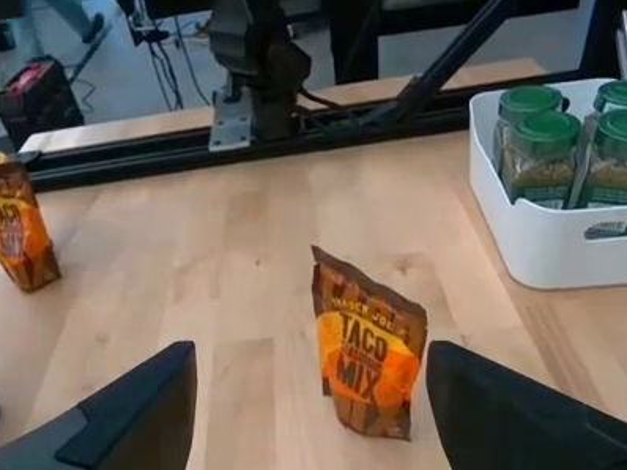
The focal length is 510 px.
Determine how far the end effector tips are from the taco-mix packet. Use a full sentence. The straight-line distance between the gripper tips and the taco-mix packet is 18.7 cm.
